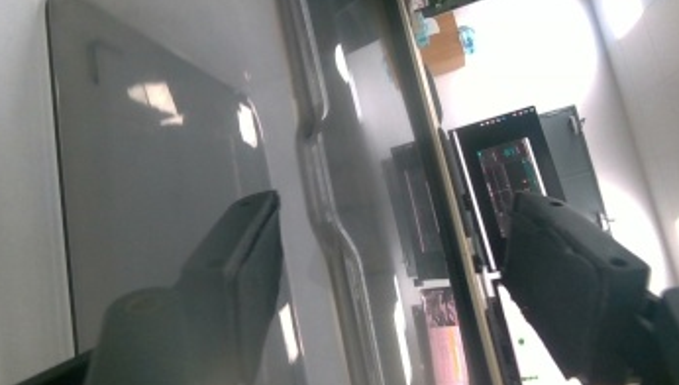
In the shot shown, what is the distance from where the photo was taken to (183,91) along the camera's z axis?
24.1 cm

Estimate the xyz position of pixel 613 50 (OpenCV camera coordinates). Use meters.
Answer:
(2.452, -1.275, 3.688)

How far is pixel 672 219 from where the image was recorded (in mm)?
3498

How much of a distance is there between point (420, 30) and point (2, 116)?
1825 mm

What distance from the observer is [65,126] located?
0.16 meters

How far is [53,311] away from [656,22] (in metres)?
4.02

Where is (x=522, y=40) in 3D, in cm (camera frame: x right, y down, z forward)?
(178.5, -147.9, 405.5)

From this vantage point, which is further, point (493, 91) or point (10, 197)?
point (493, 91)

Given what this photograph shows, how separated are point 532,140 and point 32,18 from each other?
5.666 feet

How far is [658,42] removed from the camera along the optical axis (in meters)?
3.09

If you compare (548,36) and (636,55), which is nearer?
(636,55)

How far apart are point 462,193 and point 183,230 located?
1.62m

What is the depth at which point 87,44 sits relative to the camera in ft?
0.60

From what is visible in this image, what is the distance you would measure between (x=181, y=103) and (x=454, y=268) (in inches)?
36.18

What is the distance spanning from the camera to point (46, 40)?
0.546 feet

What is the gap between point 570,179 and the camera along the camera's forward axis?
12.912 feet

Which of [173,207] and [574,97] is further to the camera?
[574,97]

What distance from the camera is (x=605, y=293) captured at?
0.07m

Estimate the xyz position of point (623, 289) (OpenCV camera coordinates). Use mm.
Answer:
(44, 15, 64)

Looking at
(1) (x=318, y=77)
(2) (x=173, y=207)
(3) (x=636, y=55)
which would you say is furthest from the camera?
(3) (x=636, y=55)

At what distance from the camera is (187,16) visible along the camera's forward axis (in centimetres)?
26.5

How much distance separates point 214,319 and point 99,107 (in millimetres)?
147

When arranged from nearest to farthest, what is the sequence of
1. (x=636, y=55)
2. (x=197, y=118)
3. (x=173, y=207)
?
1. (x=173, y=207)
2. (x=197, y=118)
3. (x=636, y=55)
